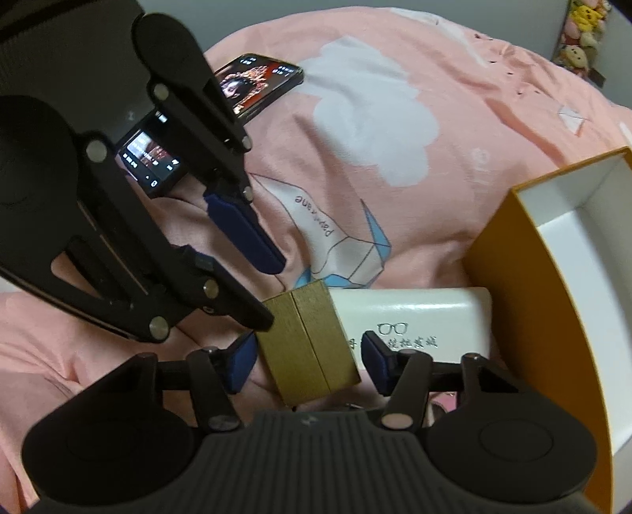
<question>Would you say the point at (458, 32) is behind the point at (556, 312), depth-wise, from the camera's view? Return a boolean.</question>
<answer>true</answer>
<question>Would you say the point at (432, 29) is behind the point at (134, 296), depth-wise, from the camera's view? Return a boolean.</question>
<answer>true</answer>
<question>Would you say the point at (472, 151) is behind the point at (173, 290), depth-wise, from the camera's view? Return a boolean.</question>
<answer>true</answer>
<question>Measure the straight-line distance from the point at (458, 32) to the point at (556, 312).</question>
<answer>478mm</answer>
<question>Please tell me the depth of the point at (418, 306) as seen from the camera.</question>
<answer>201mm</answer>
<question>How far is the point at (472, 151) away from the point at (418, 306)?</question>
<answer>129mm</answer>
